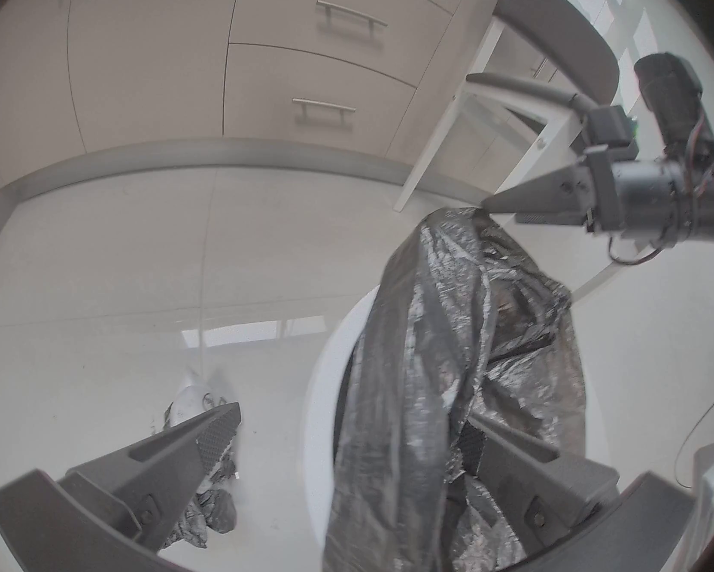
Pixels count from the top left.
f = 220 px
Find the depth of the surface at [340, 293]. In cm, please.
43.0 cm.
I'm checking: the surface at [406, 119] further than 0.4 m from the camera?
Yes.
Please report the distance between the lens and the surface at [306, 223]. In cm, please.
50.9 cm.
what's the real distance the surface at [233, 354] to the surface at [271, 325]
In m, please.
0.077 m.
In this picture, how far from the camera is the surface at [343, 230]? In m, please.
0.540 m.
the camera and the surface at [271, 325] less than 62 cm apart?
Yes.
